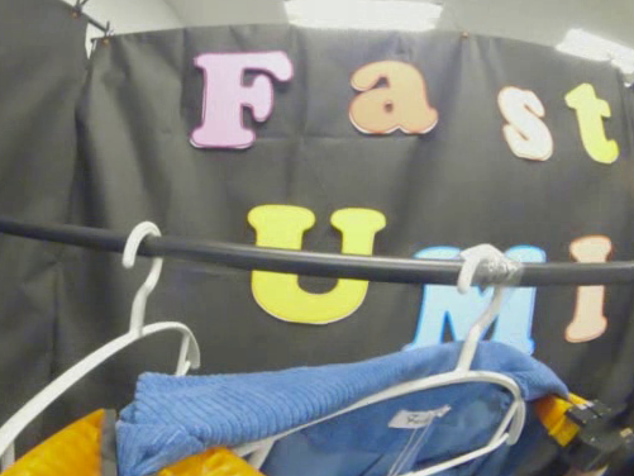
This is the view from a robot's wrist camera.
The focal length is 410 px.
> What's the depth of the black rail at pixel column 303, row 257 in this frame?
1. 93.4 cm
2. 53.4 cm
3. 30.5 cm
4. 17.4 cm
3. 30.5 cm
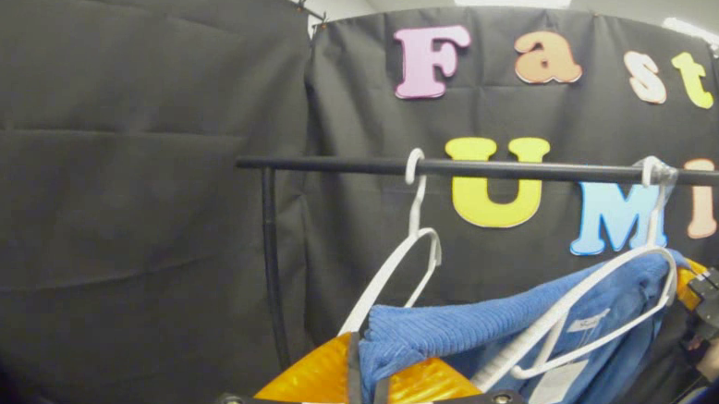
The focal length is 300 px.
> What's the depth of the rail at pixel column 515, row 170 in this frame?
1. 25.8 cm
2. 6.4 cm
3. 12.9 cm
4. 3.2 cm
1. 25.8 cm
